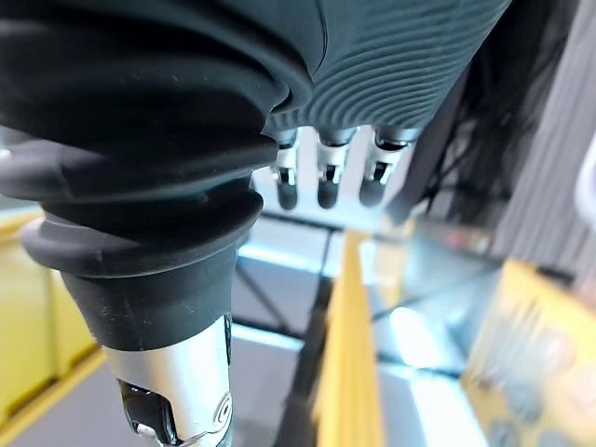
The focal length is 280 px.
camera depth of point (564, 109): 34.9 in
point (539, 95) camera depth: 40.1 in
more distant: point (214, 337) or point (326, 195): point (326, 195)
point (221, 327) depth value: 3.1 in
